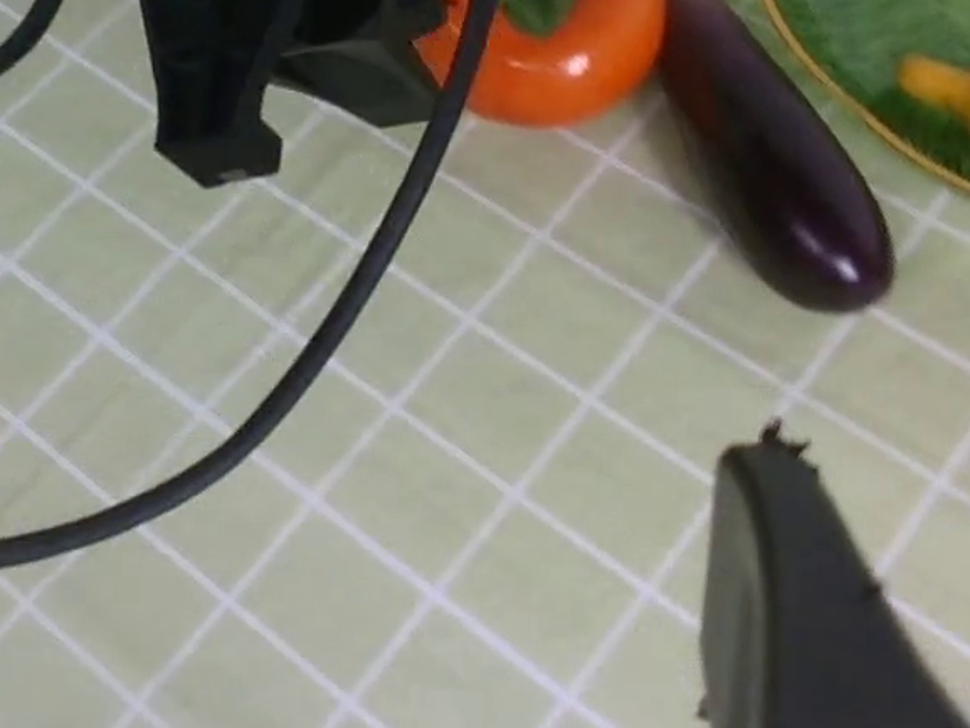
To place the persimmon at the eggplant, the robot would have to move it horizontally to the right in the image.
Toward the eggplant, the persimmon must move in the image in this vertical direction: down.
